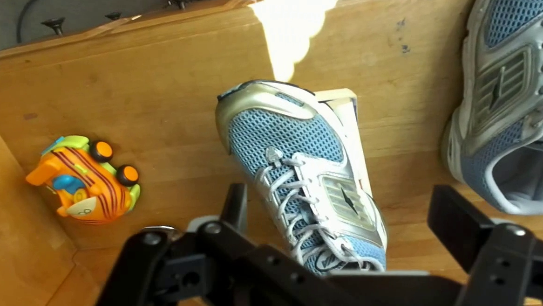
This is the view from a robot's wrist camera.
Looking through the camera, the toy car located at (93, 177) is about 41 cm away.
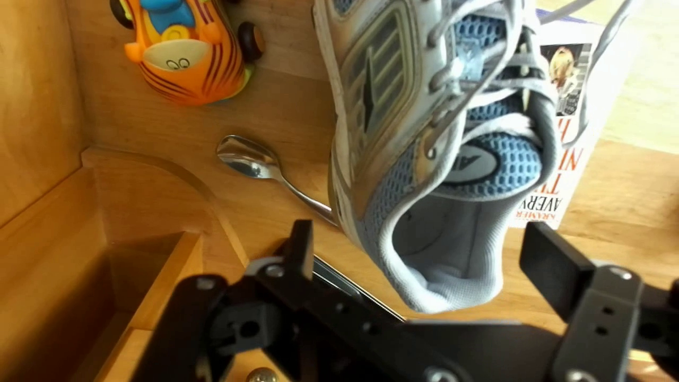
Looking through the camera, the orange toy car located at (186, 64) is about 28 cm away.
